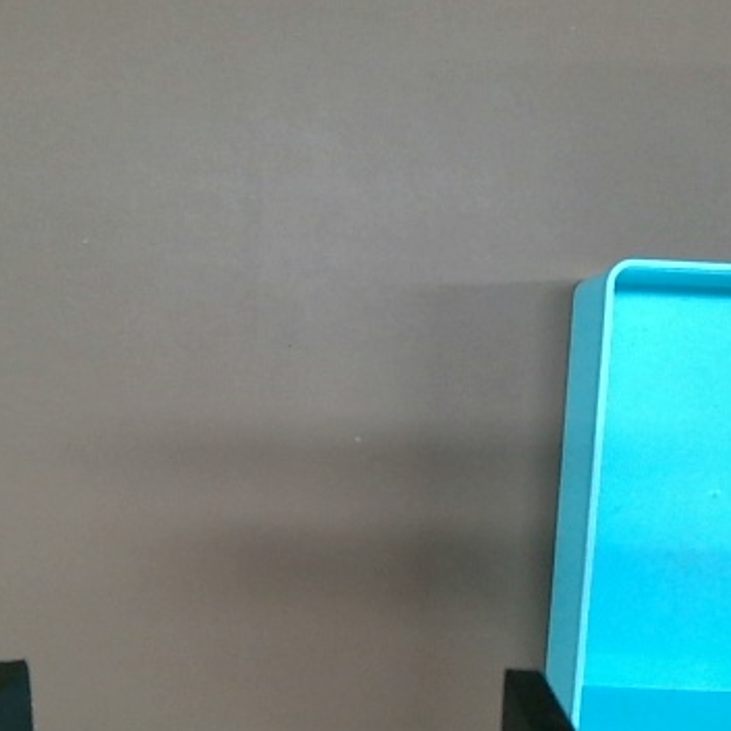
right shift needed to reach the bin seen at [572, 497]? Write 1 for yes and 0 for no.

1

How far to go forward till I'm level with the bin seen at [572, 497] in cm?

37.0

